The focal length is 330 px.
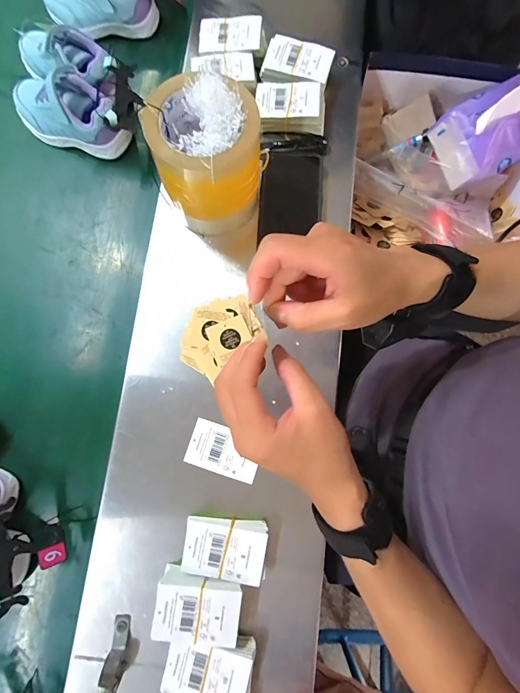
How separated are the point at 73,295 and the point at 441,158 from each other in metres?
0.554

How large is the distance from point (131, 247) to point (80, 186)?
112 mm

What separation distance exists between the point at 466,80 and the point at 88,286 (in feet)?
2.047

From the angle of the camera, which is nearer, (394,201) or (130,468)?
(130,468)

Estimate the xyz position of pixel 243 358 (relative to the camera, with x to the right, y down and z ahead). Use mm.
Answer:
(-11, 8, 215)

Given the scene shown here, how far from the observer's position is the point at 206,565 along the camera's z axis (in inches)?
12.79

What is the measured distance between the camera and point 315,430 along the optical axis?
0.698 feet

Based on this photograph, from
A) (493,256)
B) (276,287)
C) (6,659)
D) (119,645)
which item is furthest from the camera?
(6,659)

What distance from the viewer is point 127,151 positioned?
0.445 meters

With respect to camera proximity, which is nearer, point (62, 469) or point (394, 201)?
point (62, 469)

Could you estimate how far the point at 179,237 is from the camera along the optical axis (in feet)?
1.305

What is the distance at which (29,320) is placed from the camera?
408mm

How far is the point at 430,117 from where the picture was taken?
51.1 cm

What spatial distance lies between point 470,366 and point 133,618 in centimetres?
41.8

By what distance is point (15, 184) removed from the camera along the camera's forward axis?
0.442 metres

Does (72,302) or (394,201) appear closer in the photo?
(72,302)

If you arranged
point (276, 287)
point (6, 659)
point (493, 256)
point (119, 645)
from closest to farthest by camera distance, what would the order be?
point (276, 287), point (493, 256), point (119, 645), point (6, 659)

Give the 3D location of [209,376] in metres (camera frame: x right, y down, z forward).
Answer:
(-0.056, 0.033, 0.367)

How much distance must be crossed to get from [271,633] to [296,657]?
0.100ft

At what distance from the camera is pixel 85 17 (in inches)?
18.20

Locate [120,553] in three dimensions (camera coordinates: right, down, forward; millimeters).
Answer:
(-144, 214, 342)

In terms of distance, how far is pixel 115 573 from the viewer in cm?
34.0

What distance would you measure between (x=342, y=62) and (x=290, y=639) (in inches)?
27.66
